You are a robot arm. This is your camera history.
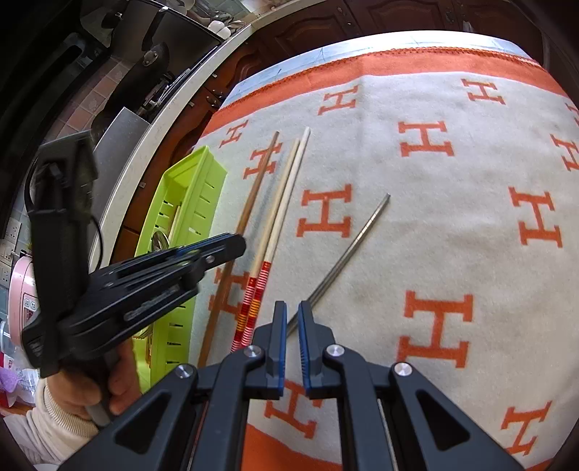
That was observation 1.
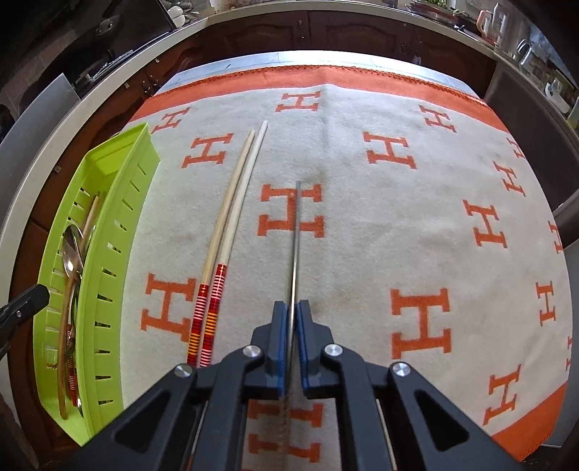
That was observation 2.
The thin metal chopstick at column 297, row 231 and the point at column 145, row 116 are 33.0 centimetres apart.
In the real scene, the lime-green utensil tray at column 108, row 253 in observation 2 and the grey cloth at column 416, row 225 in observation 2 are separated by 23.4 centimetres, point to point.
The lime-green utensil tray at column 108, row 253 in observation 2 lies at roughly 12.8 centimetres from the camera.
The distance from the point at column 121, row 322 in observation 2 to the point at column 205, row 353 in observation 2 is 8.5 centimetres.
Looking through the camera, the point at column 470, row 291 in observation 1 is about 9.8 centimetres away.
